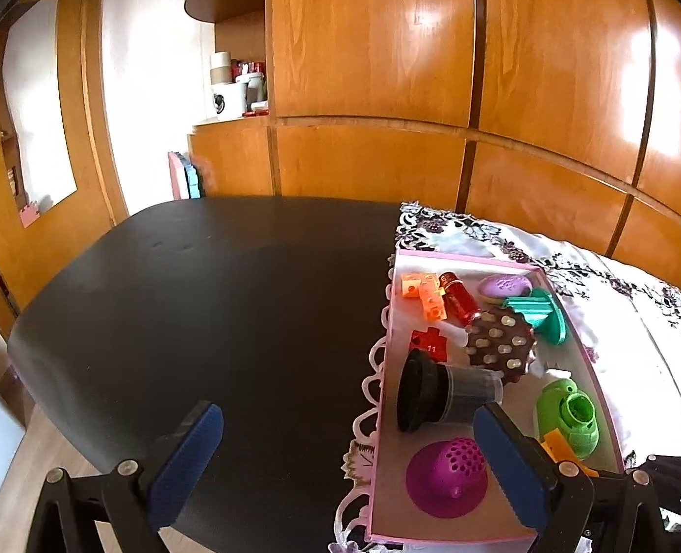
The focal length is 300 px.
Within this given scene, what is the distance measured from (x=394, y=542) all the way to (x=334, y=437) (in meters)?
0.091

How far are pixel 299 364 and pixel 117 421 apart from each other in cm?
18.5

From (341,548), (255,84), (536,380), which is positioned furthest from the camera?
(255,84)

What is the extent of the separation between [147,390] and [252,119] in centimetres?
56.5

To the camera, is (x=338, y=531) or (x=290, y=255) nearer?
(x=338, y=531)

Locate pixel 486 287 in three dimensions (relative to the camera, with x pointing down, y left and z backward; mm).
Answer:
(9, -153, -291)

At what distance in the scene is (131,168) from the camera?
4.216ft

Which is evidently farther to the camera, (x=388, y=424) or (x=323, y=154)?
(x=323, y=154)

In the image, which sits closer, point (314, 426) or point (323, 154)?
point (314, 426)

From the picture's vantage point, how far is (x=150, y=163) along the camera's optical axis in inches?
49.23

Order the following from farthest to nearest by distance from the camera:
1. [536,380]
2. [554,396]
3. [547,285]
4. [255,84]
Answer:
1. [255,84]
2. [547,285]
3. [536,380]
4. [554,396]

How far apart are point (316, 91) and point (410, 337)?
481 millimetres

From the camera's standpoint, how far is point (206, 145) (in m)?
0.658

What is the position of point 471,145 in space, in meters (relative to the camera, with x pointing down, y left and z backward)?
(-0.249, -0.237, -0.481)

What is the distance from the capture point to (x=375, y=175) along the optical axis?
1.854 feet

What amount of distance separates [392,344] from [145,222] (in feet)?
1.981

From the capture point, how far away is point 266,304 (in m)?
0.318

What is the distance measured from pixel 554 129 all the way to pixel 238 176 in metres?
0.675

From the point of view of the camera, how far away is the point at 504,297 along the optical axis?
0.917ft

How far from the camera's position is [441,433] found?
0.603 feet

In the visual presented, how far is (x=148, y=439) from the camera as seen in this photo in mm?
184

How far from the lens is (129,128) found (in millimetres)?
1167

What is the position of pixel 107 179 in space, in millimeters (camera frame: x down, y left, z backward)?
(-587, 1275, -1235)
